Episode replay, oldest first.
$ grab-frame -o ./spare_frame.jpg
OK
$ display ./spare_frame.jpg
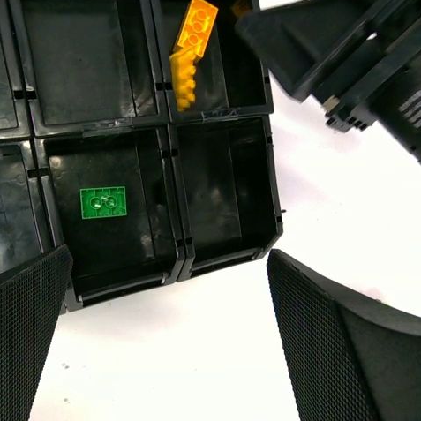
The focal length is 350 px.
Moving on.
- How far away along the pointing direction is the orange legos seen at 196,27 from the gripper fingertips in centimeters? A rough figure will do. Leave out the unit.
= 34
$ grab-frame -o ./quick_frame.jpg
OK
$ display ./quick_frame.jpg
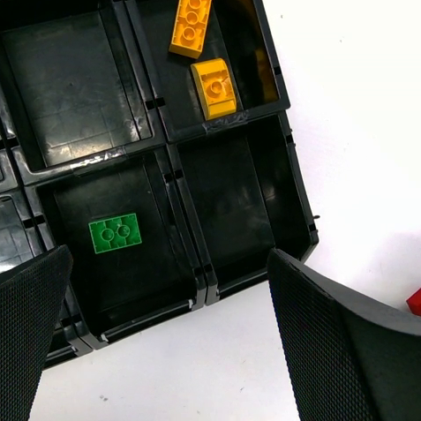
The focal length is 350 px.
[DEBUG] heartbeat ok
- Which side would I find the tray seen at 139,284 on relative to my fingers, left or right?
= left
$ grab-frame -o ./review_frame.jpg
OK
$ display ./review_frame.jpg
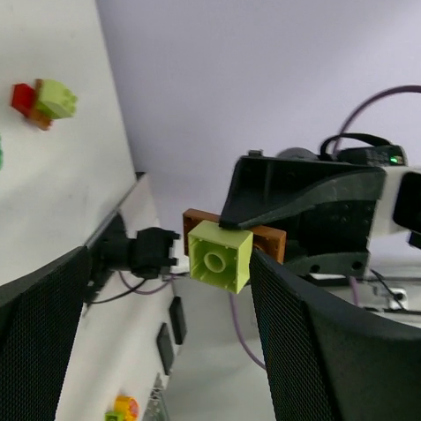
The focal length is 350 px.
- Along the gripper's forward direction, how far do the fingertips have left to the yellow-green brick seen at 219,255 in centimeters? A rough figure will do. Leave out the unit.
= 2
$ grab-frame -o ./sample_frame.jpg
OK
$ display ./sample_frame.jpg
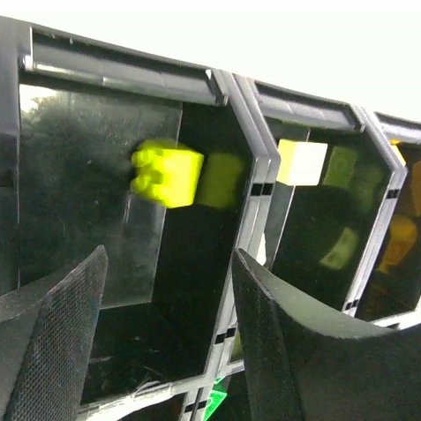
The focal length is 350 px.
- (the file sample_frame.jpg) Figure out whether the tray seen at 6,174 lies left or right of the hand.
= left
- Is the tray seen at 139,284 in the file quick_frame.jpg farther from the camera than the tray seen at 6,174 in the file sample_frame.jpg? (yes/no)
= Yes
